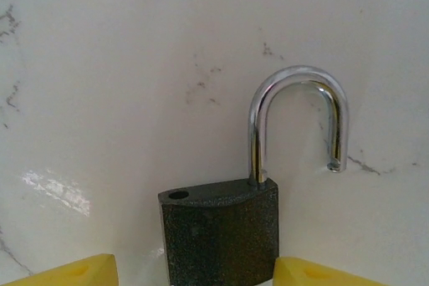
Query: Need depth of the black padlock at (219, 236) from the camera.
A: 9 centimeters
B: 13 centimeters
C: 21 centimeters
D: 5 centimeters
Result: A
